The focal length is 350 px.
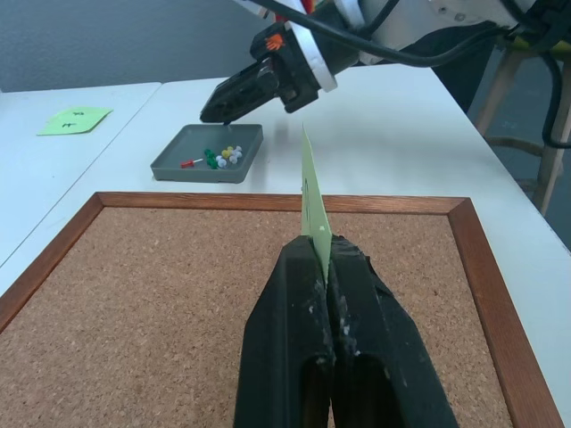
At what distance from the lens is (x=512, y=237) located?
0.239 m

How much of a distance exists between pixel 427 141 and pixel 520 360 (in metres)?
0.242

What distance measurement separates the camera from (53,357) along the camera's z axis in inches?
7.25

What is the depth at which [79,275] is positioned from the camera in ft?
0.750

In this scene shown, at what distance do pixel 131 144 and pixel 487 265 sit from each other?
37.6cm

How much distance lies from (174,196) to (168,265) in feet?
0.250

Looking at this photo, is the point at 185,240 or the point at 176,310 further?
the point at 185,240

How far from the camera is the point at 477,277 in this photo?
0.656ft

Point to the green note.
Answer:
(313,201)

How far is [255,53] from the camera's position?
0.892 feet

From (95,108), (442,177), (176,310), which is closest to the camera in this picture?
(176,310)

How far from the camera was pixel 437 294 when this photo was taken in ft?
0.637

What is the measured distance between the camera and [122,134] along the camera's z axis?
43.0cm

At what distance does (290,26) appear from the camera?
0.252 meters

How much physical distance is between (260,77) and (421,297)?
19.2cm

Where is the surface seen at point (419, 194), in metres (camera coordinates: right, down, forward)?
(0.108, -0.017, 0.284)

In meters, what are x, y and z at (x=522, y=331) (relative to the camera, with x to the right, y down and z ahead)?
(0.117, 0.057, 0.172)

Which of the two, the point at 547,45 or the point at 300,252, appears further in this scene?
the point at 547,45
